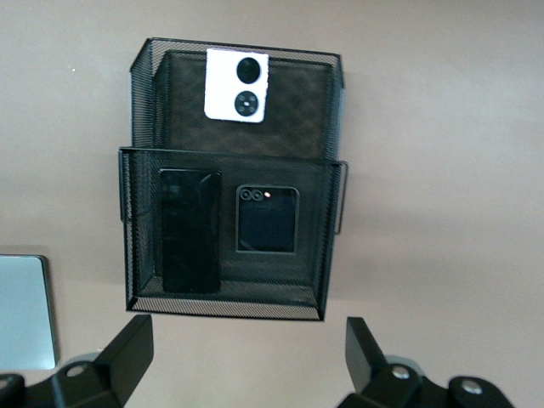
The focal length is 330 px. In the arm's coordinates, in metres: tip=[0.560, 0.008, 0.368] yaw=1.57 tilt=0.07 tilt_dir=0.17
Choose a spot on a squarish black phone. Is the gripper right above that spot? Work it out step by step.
Squarish black phone: pixel (267, 220)
Spot straight below the gripper: (260, 219)
Gap right in the image: about 0.008 m
Gap up in the image: about -0.001 m
Image right, in the arm's axes = (cos(yaw), sin(yaw)) = (cos(1.57), sin(1.57)) = (0.001, 1.000)
Image up, in the arm's axes = (-sin(yaw), cos(yaw)) = (-1.000, 0.001)
Move = gap right * image right + gap up * image up = 0.008 * (0.001, 1.000) + (-0.001) * (-1.000, 0.001) = (0.001, 0.008) m
New position = tip + move = (0.560, 0.008) + (0.001, 0.008) = (0.561, 0.016) m
Length of the move = sqrt(0.001^2 + 0.008^2) = 0.008 m
Lined up (within 0.02 m)? 0.008 < 0.02, so yes
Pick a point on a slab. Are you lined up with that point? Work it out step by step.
Slab: pixel (191, 229)
Spot straight below the gripper: (260, 219)
Gap right in the image: about -0.083 m
Gap up in the image: about -0.011 m
Image right, in the arm's axes = (cos(yaw), sin(yaw)) = (cos(1.57), sin(1.57)) = (0.001, 1.000)
Image up, in the arm's axes = (-sin(yaw), cos(yaw)) = (-1.000, 0.001)
Move = gap right * image right + gap up * image up = -0.083 * (0.001, 1.000) + (-0.011) * (-1.000, 0.001) = (0.011, -0.083) m
New position = tip + move = (0.560, 0.008) + (0.011, -0.083) = (0.571, -0.075) m
Length of the move = sqrt(0.011^2 + (-0.083)^2) = 0.084 m
Lined up (within 0.02 m)? 0.084 >= 0.02, so no
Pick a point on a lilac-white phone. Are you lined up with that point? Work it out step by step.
Lilac-white phone: pixel (237, 85)
Spot straight below the gripper: (260, 219)
Gap right in the image: about -0.027 m
Gap up in the image: about 0.161 m
Image right, in the arm's axes = (cos(yaw), sin(yaw)) = (cos(1.57), sin(1.57)) = (0.001, 1.000)
Image up, in the arm's axes = (-sin(yaw), cos(yaw)) = (-1.000, 0.001)
Move = gap right * image right + gap up * image up = -0.027 * (0.001, 1.000) + 0.161 * (-1.000, 0.001) = (-0.161, -0.027) m
New position = tip + move = (0.560, 0.008) + (-0.161, -0.027) = (0.399, -0.019) m
Length of the move = sqrt((-0.161)^2 + (-0.027)^2) = 0.163 m
Lined up (within 0.02 m)? 0.163 >= 0.02, so no
